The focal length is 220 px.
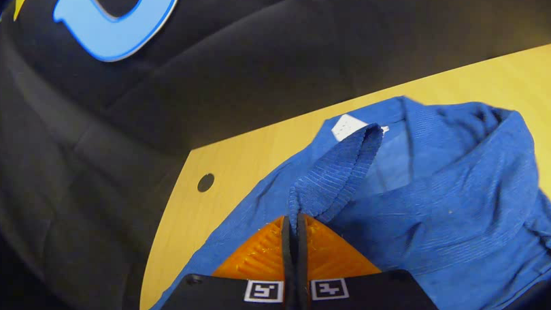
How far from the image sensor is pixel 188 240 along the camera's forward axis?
1.248 feet

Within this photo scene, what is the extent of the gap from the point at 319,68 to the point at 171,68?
27.7 cm

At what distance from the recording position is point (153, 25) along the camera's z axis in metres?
0.259

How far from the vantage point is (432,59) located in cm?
28.5

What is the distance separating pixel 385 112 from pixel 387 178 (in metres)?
0.137

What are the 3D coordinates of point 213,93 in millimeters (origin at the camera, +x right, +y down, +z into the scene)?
(-125, -136, 408)

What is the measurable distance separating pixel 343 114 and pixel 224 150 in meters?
0.295

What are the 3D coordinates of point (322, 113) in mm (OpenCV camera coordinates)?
(95, -94, 423)

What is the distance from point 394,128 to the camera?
0.966ft

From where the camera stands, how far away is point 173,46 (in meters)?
0.308

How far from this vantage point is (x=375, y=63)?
0.317 m

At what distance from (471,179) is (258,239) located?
234 mm

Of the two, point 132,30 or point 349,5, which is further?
point 132,30

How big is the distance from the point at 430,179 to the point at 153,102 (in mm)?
541

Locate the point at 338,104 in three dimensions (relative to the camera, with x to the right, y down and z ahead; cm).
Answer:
(12.7, -11.3, 41.3)

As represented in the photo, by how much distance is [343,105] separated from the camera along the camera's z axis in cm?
40.4

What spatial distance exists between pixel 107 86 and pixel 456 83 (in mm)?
746

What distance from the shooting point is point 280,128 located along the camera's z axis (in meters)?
0.460

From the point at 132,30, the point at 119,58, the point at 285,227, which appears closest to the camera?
the point at 285,227

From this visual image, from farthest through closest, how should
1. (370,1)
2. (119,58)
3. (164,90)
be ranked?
(164,90) > (119,58) > (370,1)

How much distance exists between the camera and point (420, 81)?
32.7cm

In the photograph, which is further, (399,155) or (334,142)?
(334,142)

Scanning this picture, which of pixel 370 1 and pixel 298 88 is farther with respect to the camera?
pixel 298 88
